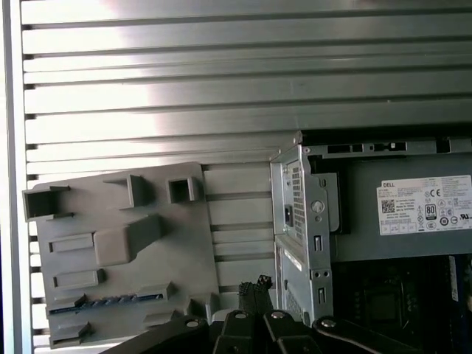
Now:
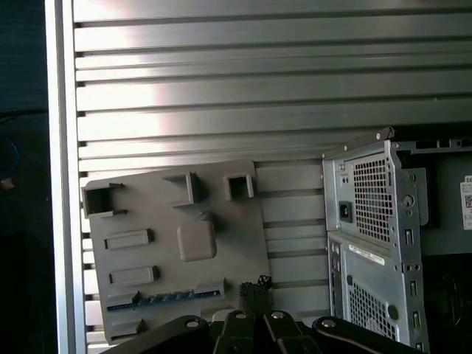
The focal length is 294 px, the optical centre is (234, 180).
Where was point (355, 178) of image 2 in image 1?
[293, 182]
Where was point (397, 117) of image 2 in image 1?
[349, 120]
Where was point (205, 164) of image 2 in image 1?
[154, 167]
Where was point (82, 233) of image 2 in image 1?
[29, 236]
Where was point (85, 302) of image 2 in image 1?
[32, 304]
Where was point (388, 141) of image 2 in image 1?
[300, 146]
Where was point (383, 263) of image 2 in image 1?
[300, 269]
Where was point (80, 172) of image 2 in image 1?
[28, 175]
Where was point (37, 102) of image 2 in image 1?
hidden
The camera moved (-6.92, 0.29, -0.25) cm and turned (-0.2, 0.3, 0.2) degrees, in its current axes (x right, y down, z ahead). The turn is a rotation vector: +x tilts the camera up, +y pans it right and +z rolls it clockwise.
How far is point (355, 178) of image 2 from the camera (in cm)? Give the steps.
Same point in image 1: (293, 182)
Lens distortion: small
Corrected for the turn = (293, 182) rotated by (0.2, -0.3, -0.2) degrees = (291, 181)
Disparity in x = 291 - 355 = -64 px
Pixels from centre = 291 - 234 = 57 px
Depth = (focal length · move right - pixels from centre · move ahead) / disparity = (294 · (-6.92) - 57 · (-0.25)) / (-64) = (-2034.48 - (-14.25)) / (-64) = -2020.23 / (-64) = 31.6 cm
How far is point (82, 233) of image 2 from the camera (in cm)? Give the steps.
Same point in image 1: (29, 236)
Lens distortion: small
Corrected for the turn = (29, 236) rotated by (0.2, -0.3, -0.2) degrees = (27, 236)
Disparity in x = 27 - 82 = -55 px
Pixels from centre = 27 - 234 = -207 px
Depth = (focal length · move right - pixels from centre · move ahead) / disparity = (294 · (-6.92) - (-207) · (-0.25)) / (-55) = (-2034.48 - 51.75) / (-55) = -2086.23 / (-55) = 37.9 cm
